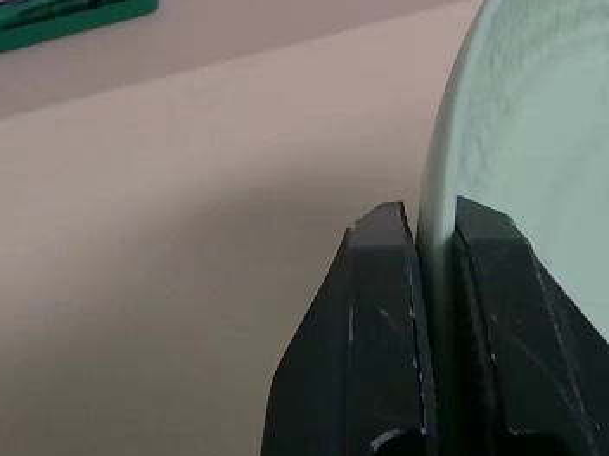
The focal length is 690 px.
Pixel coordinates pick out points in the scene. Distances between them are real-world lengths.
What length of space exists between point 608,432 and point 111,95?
1.257 ft

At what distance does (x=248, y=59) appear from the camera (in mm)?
429

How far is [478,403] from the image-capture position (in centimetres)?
6.6

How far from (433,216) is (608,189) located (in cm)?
7.3

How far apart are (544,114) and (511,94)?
0.01 m

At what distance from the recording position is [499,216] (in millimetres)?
82

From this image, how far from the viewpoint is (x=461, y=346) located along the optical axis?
73mm

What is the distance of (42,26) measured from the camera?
443 mm

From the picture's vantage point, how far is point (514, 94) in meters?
0.13

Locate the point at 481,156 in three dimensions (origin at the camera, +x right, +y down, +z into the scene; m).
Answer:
(0.032, -0.013, 0.119)

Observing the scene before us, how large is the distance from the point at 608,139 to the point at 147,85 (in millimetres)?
319

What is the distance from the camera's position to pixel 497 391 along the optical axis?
0.06m

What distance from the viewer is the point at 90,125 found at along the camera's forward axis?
38.3 cm

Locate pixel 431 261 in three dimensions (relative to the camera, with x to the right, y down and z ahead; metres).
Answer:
(0.015, 0.004, 0.082)

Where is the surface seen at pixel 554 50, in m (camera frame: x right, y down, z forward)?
(0.052, -0.037, 0.135)

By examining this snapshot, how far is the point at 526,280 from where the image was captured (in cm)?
7.3
